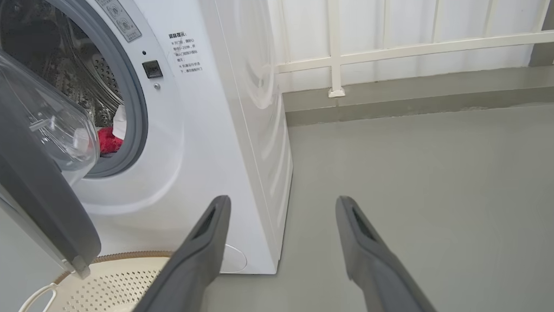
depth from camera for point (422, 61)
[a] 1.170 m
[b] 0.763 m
a
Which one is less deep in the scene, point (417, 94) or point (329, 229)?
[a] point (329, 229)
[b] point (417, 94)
a
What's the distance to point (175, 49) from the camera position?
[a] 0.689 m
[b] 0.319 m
b
